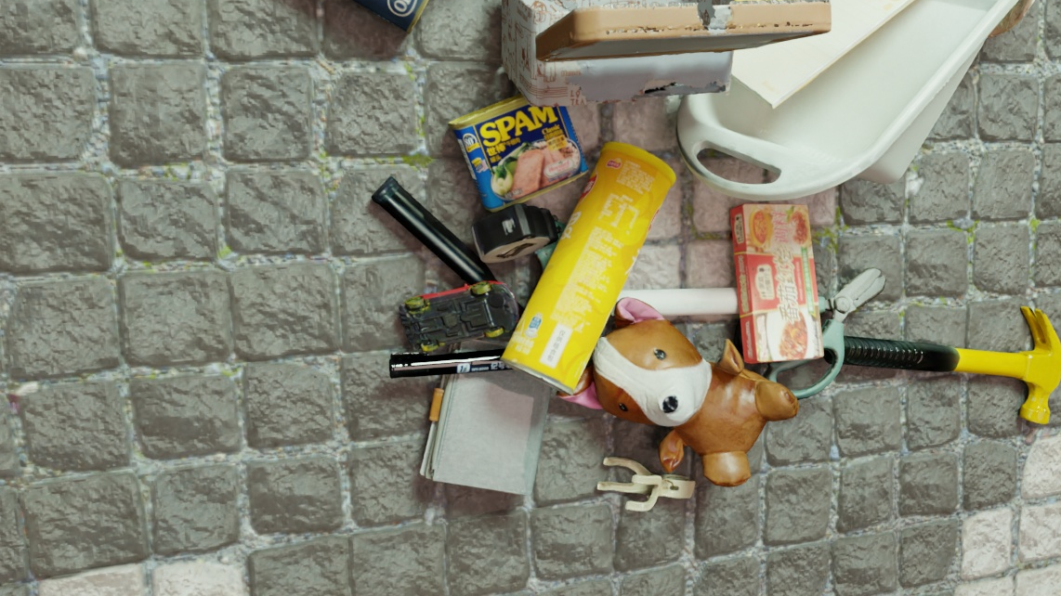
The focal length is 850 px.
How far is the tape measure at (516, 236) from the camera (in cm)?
74.2
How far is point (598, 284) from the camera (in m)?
0.697
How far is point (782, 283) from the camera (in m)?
0.814
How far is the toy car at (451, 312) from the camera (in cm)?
74.3
